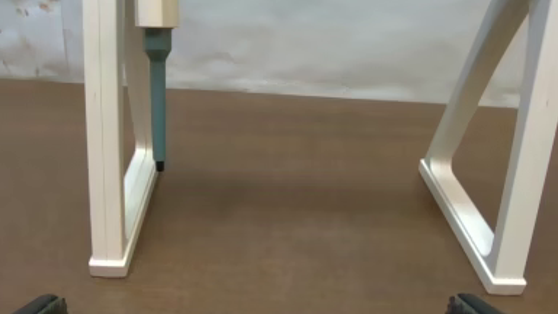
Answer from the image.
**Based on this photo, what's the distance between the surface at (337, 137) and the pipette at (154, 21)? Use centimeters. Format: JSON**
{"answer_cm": 31.9}

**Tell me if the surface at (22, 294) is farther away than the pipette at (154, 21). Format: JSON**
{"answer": true}

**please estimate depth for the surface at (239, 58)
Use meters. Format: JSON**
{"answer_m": 0.603}

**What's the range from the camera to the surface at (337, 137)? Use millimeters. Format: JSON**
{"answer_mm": 535}

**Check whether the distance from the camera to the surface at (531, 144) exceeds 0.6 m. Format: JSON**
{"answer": false}

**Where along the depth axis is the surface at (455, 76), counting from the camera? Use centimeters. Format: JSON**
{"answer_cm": 62.7}

